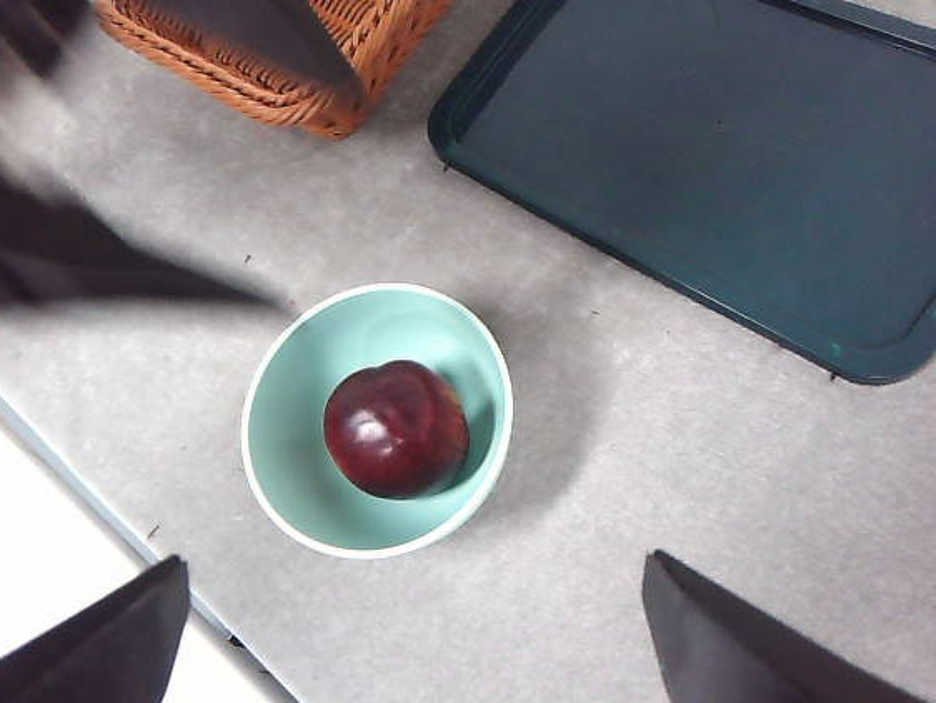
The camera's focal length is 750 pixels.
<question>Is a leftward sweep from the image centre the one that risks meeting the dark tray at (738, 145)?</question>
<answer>no</answer>
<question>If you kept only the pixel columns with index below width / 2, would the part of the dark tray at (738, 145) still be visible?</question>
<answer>no</answer>
